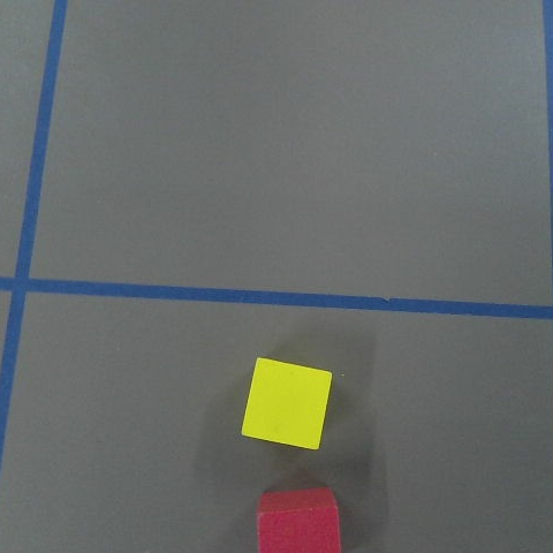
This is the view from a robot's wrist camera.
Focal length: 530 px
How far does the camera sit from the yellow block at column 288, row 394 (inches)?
About 13.8 inches from the camera.
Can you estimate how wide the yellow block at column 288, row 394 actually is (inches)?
It's about 2.0 inches across.
